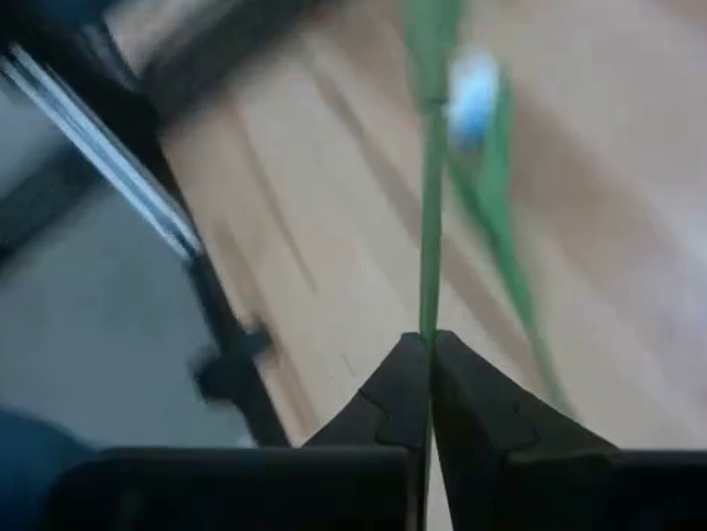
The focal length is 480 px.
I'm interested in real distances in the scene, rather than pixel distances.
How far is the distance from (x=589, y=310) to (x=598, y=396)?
42 mm

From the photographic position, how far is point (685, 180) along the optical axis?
23.2 centimetres

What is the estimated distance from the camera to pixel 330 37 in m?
0.368

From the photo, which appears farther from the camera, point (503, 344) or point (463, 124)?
point (463, 124)

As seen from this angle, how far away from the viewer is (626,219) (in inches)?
9.38

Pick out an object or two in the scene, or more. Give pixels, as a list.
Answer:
- green-stemmed white-headed tulip (427, 221)

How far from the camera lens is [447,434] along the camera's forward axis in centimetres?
8.4

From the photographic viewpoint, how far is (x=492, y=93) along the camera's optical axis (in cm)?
29.3

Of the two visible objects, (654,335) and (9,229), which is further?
(9,229)

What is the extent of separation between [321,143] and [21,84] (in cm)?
19.6

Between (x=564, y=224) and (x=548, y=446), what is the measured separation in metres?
0.218

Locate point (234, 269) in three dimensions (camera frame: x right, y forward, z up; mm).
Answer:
(-81, 336, -3)

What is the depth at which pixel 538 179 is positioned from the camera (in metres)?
0.264

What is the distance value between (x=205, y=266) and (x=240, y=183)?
0.066 m

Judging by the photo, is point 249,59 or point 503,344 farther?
point 249,59

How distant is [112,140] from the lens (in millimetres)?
342

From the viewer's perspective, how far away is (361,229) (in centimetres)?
30.3

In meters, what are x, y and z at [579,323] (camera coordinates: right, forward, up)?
(0.113, 0.233, -0.029)
